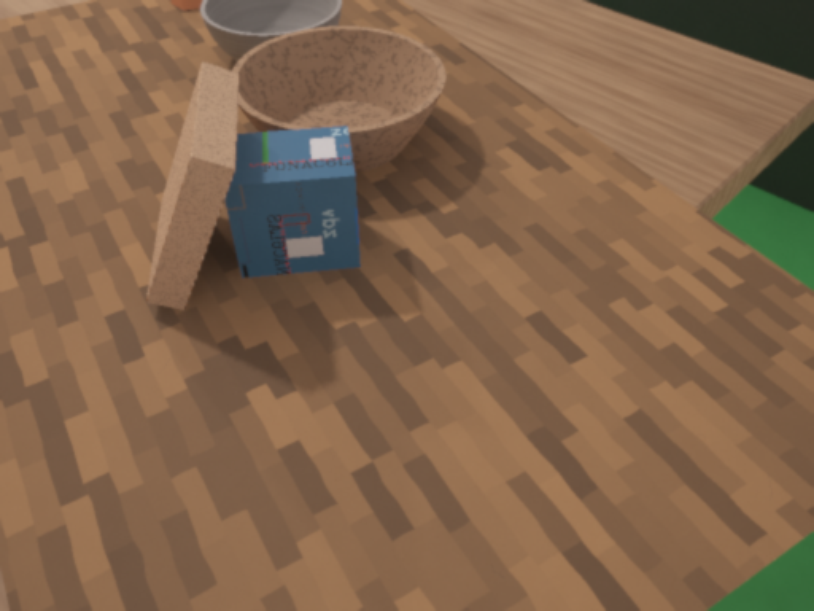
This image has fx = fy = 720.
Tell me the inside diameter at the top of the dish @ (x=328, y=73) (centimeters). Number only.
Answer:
12.2
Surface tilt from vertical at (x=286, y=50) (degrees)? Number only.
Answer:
22
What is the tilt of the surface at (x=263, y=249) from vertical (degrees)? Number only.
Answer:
0
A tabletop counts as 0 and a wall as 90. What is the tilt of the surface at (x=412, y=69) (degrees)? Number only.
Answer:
64
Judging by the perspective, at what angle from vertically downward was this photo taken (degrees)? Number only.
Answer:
44
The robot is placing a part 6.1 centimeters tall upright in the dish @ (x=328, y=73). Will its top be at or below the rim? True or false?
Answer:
False
